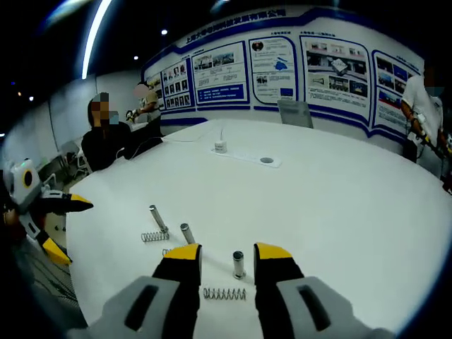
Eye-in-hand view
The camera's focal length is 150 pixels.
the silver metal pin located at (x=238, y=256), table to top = 5.8 cm
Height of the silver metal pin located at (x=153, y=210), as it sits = 5.7 cm
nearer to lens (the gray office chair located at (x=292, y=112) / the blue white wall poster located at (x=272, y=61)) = the gray office chair
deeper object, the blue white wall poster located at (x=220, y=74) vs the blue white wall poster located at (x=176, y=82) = the blue white wall poster located at (x=176, y=82)
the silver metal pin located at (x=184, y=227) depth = 17.7 cm
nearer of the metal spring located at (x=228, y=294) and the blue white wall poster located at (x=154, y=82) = the metal spring
